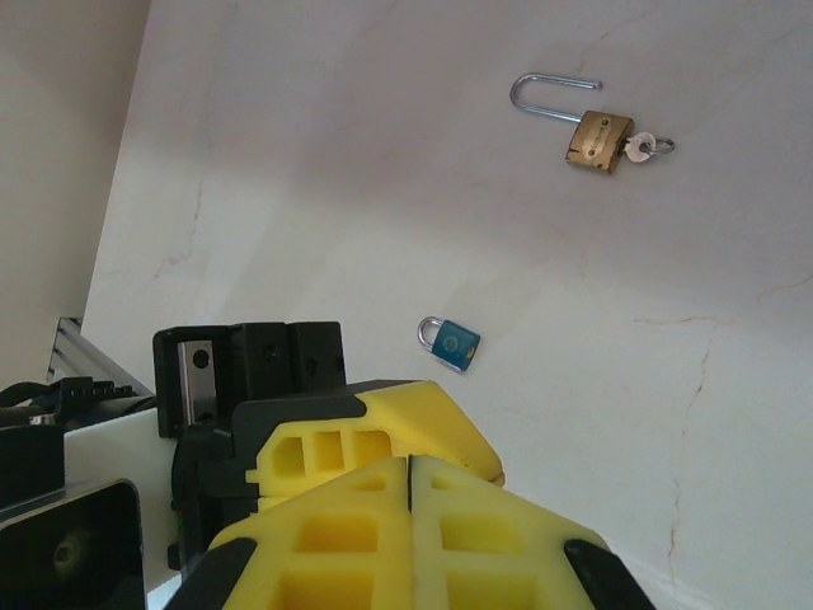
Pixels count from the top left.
(1) If the picture were mirrored top-to-bottom, would the small blue padlock located at <455, 343> then sit nearer the top edge than the brass padlock located at <600, 142>?
Options: yes | no
Solution: yes
(2) If the brass padlock located at <600, 142> is nudged a bit to the left in the camera view, does the horizontal gap between it and the small blue padlock located at <455, 343> shrink?
Options: no | yes
Solution: yes
(3) To move the brass padlock located at <600, 142> onto the spot of the small blue padlock located at <455, 343> by the shortest path, which way does it go in the image, right or left?
Options: left | right
Solution: left
